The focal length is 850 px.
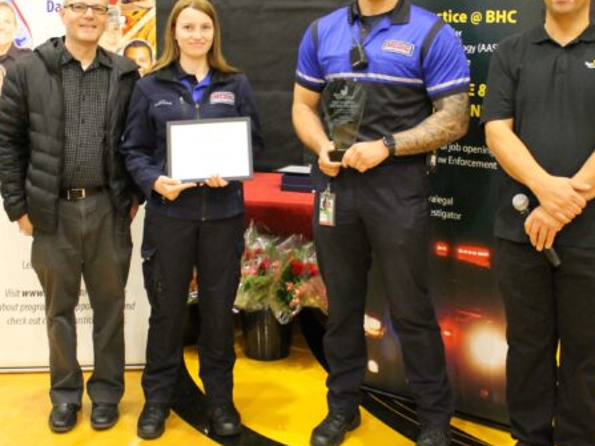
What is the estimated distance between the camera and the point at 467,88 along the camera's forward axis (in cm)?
291

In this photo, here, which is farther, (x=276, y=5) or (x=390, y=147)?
(x=276, y=5)

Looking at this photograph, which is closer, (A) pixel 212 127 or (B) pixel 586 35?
(B) pixel 586 35

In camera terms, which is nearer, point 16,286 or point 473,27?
point 473,27

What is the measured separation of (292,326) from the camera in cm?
426

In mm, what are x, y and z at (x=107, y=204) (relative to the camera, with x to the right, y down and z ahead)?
(-741, -73, 3328)

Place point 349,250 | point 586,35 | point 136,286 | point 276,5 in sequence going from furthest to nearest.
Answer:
point 276,5
point 136,286
point 349,250
point 586,35

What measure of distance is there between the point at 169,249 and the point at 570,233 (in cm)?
144

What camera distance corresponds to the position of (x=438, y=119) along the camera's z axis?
112 inches

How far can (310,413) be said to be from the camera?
358cm

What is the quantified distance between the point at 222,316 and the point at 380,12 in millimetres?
1293

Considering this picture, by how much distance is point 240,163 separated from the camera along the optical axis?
3.14 metres

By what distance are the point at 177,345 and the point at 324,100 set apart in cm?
114

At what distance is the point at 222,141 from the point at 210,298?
61 centimetres

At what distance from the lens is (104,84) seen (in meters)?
3.28

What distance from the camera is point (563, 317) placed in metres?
2.74

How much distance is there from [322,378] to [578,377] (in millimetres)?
1456

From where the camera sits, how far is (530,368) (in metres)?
2.87

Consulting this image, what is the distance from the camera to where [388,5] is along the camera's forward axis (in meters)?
2.91

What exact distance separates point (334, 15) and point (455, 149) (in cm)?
70

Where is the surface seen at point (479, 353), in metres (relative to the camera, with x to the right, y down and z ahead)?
(0.73, 0.52, 3.37)

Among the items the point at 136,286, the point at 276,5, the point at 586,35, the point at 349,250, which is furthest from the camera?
the point at 276,5

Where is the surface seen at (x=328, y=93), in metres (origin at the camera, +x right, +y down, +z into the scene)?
(0.11, -0.45, 2.98)
